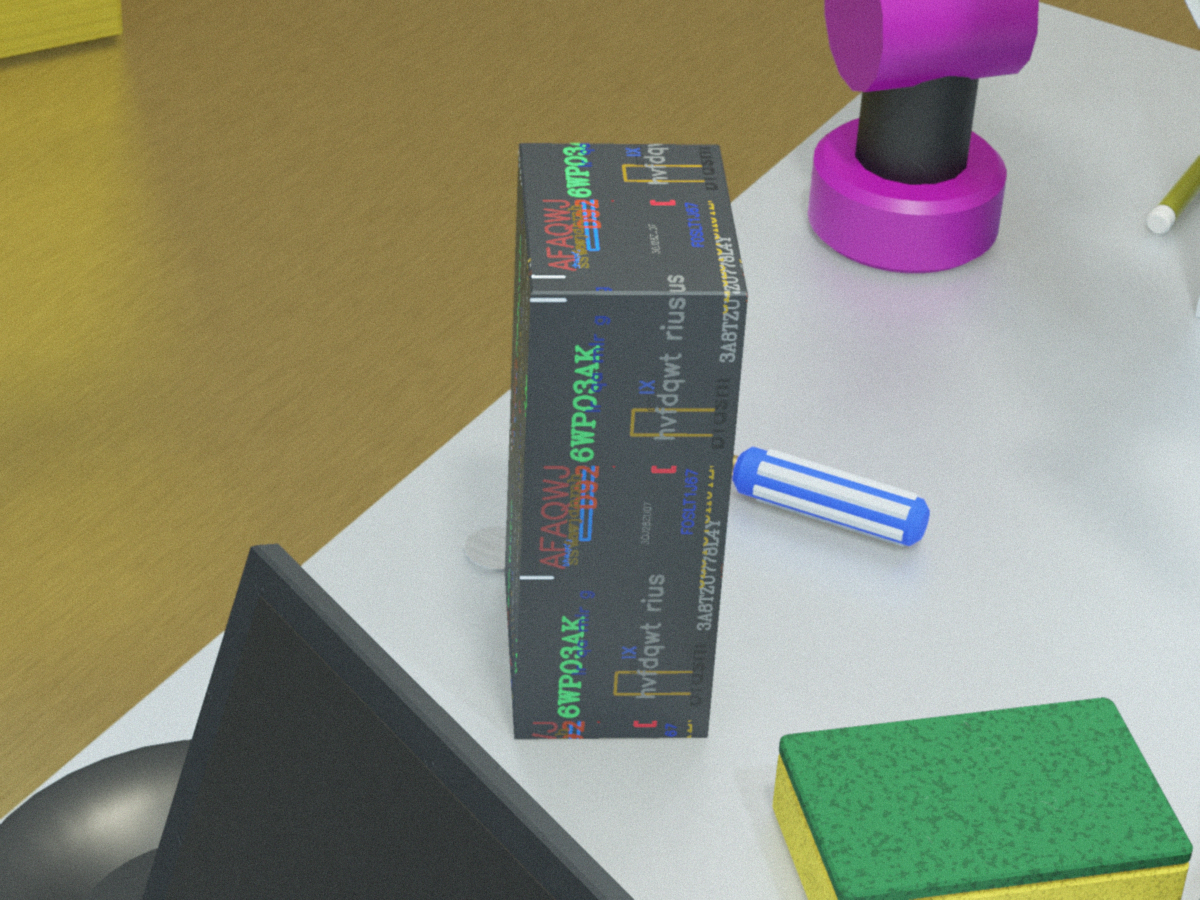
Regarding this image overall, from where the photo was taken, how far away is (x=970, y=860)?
0.85 meters

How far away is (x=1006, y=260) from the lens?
3.909 ft

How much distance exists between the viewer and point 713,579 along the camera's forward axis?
2.951 ft

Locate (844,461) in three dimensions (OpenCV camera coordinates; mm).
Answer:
(92, 4, 1070)

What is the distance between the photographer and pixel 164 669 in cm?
220.5

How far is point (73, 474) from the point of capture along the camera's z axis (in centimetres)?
240.2

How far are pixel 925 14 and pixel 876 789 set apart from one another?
1.202ft

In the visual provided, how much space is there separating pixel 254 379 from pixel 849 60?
1441 millimetres

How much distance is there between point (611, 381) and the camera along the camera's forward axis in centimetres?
85.2

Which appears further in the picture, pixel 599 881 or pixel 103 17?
pixel 103 17

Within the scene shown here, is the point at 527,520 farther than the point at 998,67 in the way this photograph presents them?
No

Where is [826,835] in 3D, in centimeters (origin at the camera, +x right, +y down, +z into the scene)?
(6.9, 11.7, 86.0)

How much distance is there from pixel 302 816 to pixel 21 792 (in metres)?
1.49

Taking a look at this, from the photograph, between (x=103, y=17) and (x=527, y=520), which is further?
(x=103, y=17)

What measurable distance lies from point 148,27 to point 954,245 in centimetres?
201.9

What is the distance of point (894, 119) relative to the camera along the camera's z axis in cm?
115.5

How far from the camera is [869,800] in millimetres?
874
